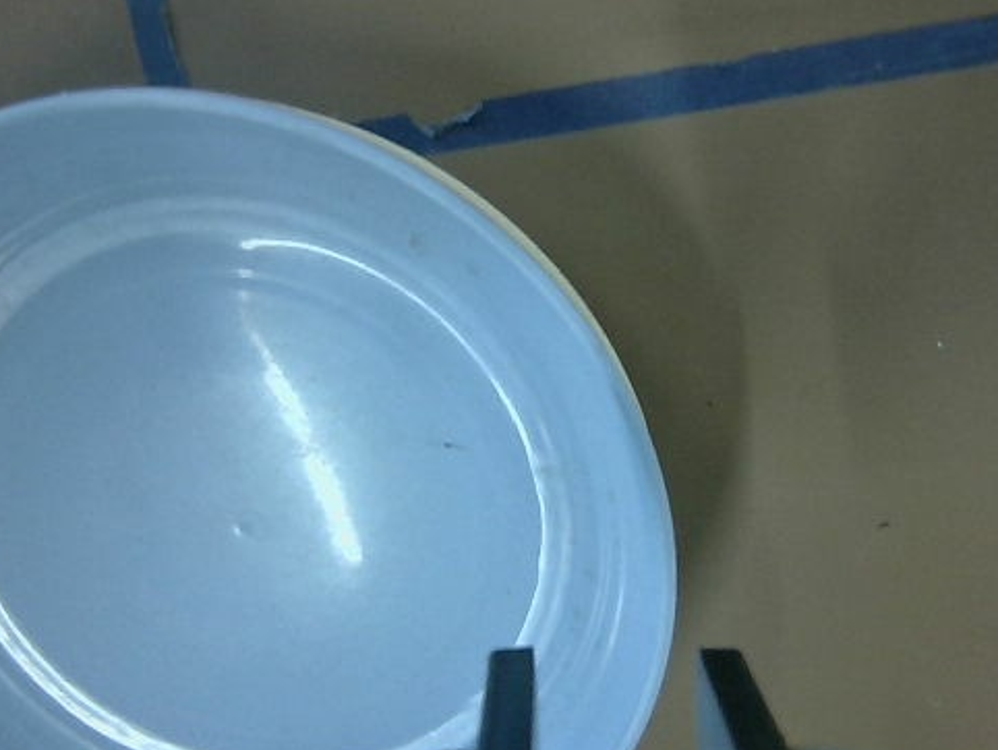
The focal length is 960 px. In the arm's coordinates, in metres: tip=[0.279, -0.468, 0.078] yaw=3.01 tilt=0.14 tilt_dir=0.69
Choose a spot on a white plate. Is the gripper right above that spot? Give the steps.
White plate: pixel (257, 436)
Going straight down, the gripper lands at: (621, 580)
Error right in the image ≈ -0.086 m
Error up in the image ≈ 0.027 m
Image right, in the arm's axes = (cos(yaw), sin(yaw)) = (cos(3.01), sin(3.01)) = (-0.991, 0.131)
Image up, in the arm's axes = (-sin(yaw), cos(yaw)) = (-0.131, -0.991)
Move = error right × image right + error up × image up = -0.086 × (-0.991, 0.131) + 0.027 × (-0.131, -0.991) = (0.082, -0.038) m
Target = tip + move = (0.279, -0.468) + (0.082, -0.038) = (0.361, -0.506) m
Length of the move = √(0.082² + (-0.038)²) = 0.090 m
Lined up (within 0.02 m)? 0.090 ≥ 0.02, so no
